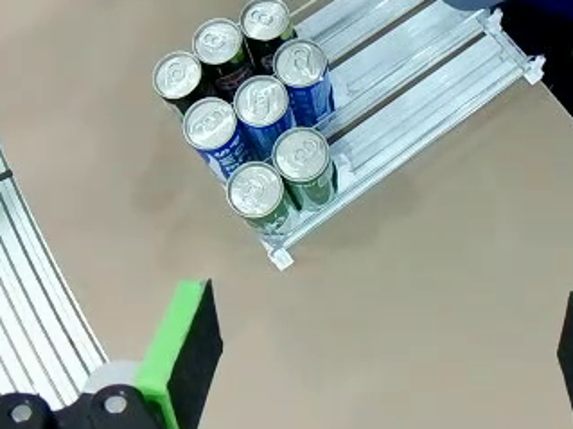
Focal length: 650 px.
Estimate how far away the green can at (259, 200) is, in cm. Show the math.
Actual span ≈ 4.8 cm
Edge pixels: (243, 217), (281, 179)
Apparent span = √((281 - 243)² + (217 - 179)²) = 54 px
Distance from the camera = focal length · actual span / apparent span = 650 · 4.8 / 54 = 57.8 cm
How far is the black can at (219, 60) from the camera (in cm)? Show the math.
Actual span ≈ 4.9 cm
Edge pixels: (203, 68), (247, 48)
Apparent span = √((247 - 203)² + (68 - 48)²) = 48 px
Distance from the camera = focal length · actual span / apparent span = 650 · 4.9 / 48 = 66.4 cm
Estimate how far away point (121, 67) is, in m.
0.766
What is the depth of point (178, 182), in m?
0.716
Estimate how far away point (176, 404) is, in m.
0.107
